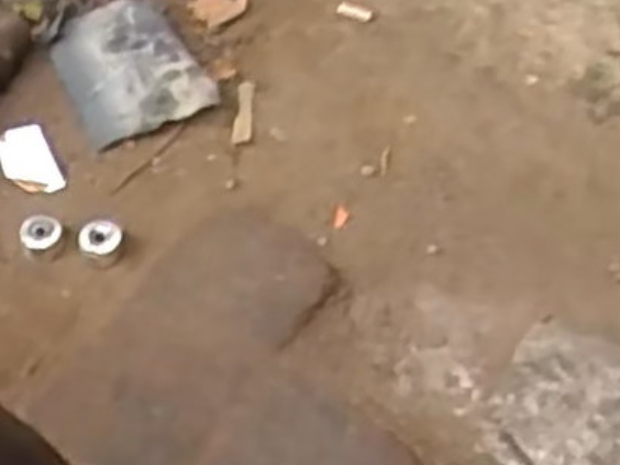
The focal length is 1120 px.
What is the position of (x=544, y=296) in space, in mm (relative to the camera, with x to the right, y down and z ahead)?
(168, 45, 843)

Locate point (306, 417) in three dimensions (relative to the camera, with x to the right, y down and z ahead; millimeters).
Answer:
(-3, 122, 757)

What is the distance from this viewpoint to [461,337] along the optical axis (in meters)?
0.827

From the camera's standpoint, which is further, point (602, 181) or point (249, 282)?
point (602, 181)

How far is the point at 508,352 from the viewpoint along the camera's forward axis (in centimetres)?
81.5

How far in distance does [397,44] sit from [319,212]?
0.588ft

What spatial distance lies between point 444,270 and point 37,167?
12.70 inches

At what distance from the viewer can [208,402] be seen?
0.757 metres

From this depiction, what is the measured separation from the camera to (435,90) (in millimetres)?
941

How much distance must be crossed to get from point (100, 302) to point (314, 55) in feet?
0.998

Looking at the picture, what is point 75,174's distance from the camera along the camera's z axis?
2.839 ft

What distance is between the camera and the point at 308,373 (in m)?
0.781

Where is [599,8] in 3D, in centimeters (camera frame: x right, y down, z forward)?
(24.3, -19.1, 97.4)

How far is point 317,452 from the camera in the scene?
2.445ft

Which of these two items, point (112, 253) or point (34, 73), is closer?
point (112, 253)

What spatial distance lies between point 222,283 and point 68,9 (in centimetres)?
30.0

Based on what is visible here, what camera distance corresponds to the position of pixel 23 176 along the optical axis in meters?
0.851

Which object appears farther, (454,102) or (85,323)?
(454,102)

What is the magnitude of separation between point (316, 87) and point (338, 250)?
0.156 meters

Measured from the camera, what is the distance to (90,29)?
932mm

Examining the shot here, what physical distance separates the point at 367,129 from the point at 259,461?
307 mm
